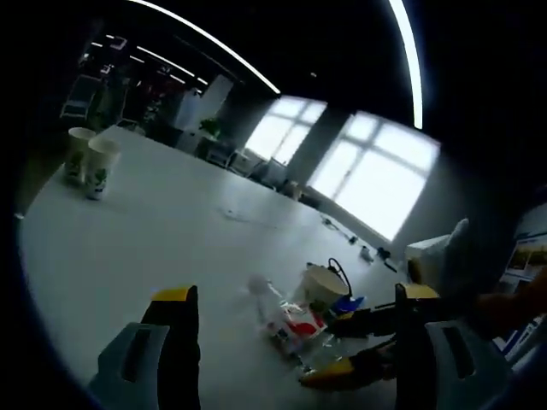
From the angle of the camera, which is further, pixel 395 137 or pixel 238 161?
pixel 238 161

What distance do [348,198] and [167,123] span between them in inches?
112.30

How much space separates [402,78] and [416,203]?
190.7cm

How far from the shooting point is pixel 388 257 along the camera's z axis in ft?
5.014

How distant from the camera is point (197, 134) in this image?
8.294ft

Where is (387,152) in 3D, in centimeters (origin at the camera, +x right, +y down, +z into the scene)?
(154.9, -92.3, 250.3)

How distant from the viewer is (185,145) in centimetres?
243.5

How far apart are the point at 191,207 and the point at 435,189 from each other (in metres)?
2.850

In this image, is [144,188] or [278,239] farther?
[278,239]

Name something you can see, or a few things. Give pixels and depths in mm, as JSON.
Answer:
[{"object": "bottle", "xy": [286, 322], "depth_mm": 171}]

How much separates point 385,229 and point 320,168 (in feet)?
4.902

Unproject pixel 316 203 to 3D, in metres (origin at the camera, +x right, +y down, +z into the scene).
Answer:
(0.429, -0.108, 2.957)

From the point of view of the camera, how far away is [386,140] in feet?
8.322

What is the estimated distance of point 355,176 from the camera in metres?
2.743

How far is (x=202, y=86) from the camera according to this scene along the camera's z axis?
3975 millimetres

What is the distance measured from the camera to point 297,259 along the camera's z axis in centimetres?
46.9

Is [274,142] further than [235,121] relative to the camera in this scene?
No

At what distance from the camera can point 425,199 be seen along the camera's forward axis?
2.079 meters
